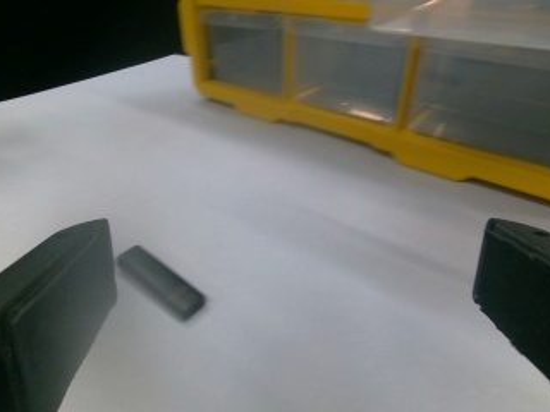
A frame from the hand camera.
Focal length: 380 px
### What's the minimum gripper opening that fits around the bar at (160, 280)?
~1.6 cm.

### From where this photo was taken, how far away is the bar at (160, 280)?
~20.7 cm.

